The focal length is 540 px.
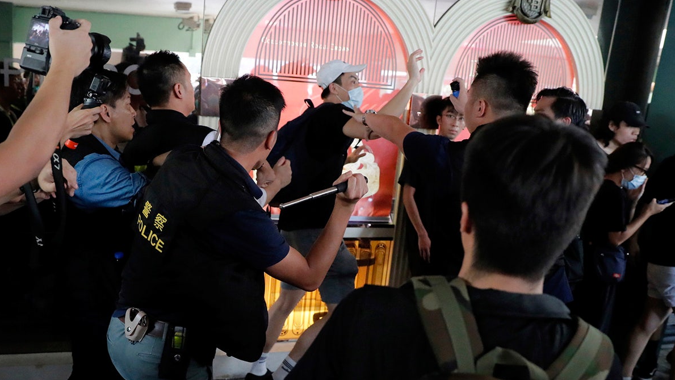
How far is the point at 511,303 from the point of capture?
0.92m

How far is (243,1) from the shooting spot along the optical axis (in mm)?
2988

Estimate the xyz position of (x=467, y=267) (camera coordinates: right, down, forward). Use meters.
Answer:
(0.24, 0.14, 1.00)

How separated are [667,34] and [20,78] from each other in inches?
160

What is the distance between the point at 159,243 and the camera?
1679 mm

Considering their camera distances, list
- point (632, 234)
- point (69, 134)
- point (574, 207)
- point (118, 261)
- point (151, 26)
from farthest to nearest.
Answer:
point (632, 234), point (151, 26), point (118, 261), point (69, 134), point (574, 207)

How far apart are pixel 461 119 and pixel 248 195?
2.06 metres

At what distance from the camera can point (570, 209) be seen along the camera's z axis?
0.93 metres

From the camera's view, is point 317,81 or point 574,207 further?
point 317,81

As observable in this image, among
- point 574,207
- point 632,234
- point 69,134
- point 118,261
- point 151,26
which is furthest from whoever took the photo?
point 632,234

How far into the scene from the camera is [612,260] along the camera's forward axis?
10.3ft

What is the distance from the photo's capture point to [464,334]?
0.86 metres

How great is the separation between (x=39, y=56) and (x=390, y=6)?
2259 mm

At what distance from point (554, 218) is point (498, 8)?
2.88 m

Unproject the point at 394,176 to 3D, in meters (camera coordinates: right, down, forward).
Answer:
(0.37, -0.08, 3.52)

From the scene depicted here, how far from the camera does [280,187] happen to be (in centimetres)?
222

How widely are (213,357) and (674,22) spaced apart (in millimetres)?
3725

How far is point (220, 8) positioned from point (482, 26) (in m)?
1.68

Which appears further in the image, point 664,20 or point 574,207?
point 664,20

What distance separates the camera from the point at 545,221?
92cm

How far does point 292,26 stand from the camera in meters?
3.17

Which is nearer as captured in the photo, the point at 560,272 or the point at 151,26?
the point at 560,272

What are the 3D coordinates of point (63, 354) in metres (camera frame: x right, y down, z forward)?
(-1.58, 0.95, 3.14)
